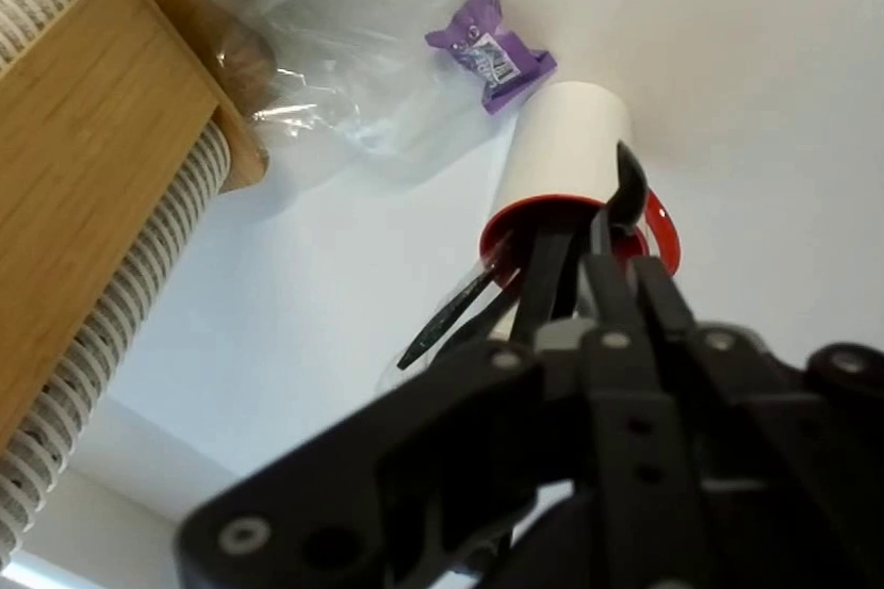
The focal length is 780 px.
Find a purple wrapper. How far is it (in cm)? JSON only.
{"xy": [488, 49], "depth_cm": 42.5}
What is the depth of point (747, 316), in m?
0.578
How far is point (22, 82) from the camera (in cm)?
34.6
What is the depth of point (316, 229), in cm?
58.1
